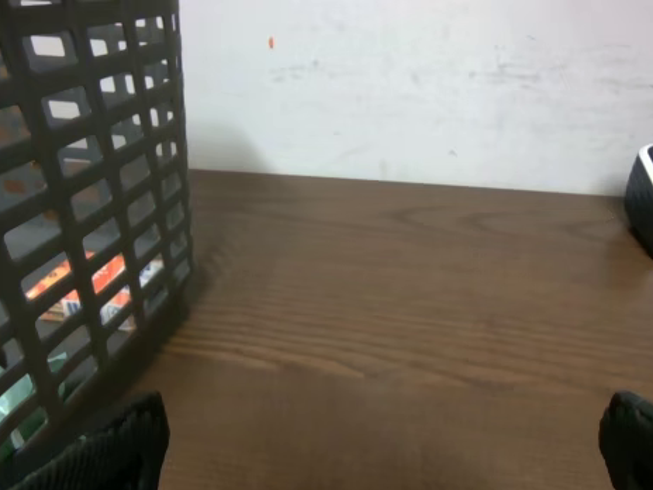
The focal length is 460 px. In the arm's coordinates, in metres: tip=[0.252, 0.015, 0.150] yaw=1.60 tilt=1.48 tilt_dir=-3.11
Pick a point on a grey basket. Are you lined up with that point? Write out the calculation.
Grey basket: pixel (33, 141)
Spot straight below the gripper: below the picture
Error right in the picture ≈ -0.151 m
Error up in the picture ≈ 0.126 m
Picture right, in the arm's axes = (cos(yaw), sin(yaw)) = (cos(1.60), sin(1.60)) = (-0.029, 1.000)
Picture up, in the arm's axes = (-sin(yaw), cos(yaw)) = (-1.000, -0.029)
Move = error right × picture right + error up × picture up = -0.151 × (-0.029, 1.000) + 0.126 × (-1.000, -0.029) = (-0.122, -0.155) m
Target = tip + move = (0.252, 0.015) + (-0.122, -0.155) = (0.130, -0.140) m
Distance to move = √((-0.122)² + (-0.155)²) = 0.197 m
Lined up (within 0.02 m)? 0.197 ≥ 0.02, so no
